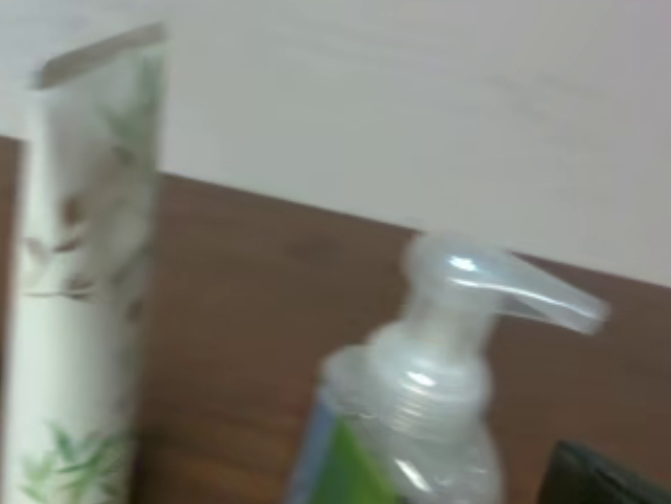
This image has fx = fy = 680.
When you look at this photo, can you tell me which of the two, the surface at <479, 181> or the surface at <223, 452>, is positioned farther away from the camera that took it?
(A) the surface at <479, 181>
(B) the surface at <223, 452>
A
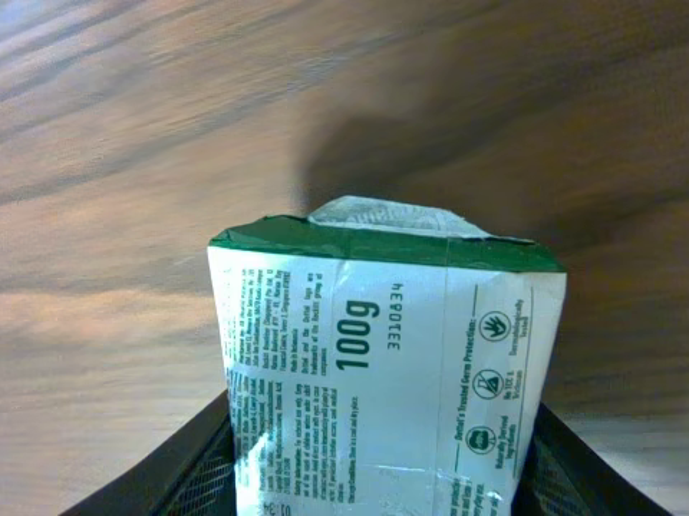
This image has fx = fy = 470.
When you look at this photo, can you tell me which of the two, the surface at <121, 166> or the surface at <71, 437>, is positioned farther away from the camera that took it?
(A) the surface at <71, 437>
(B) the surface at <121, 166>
A
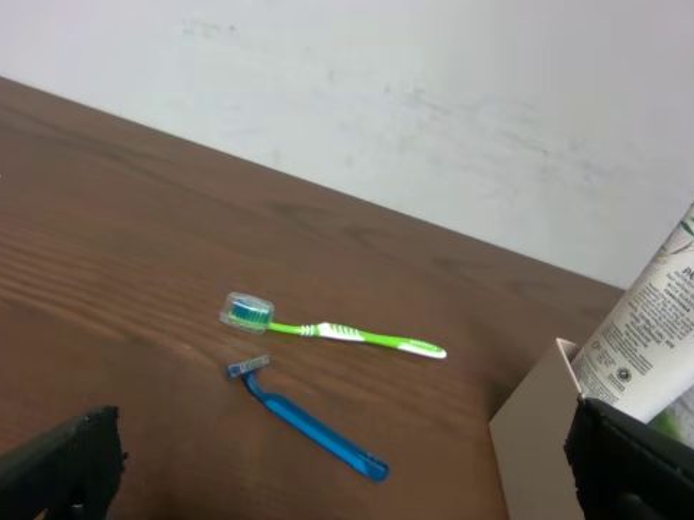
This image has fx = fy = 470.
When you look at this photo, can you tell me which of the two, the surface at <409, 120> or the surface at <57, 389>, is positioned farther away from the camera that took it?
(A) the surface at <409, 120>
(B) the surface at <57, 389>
A
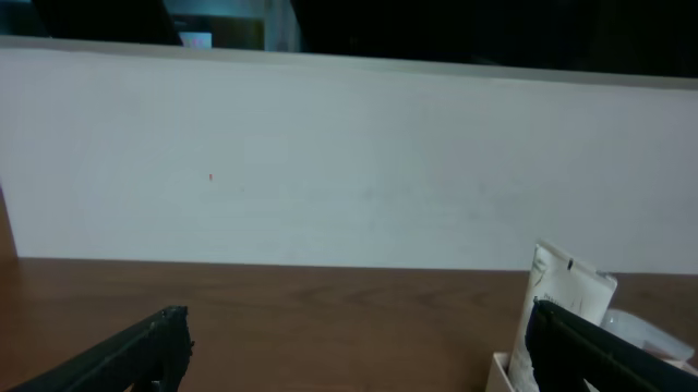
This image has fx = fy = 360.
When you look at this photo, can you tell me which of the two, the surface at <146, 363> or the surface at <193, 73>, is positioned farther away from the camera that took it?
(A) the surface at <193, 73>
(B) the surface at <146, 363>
A
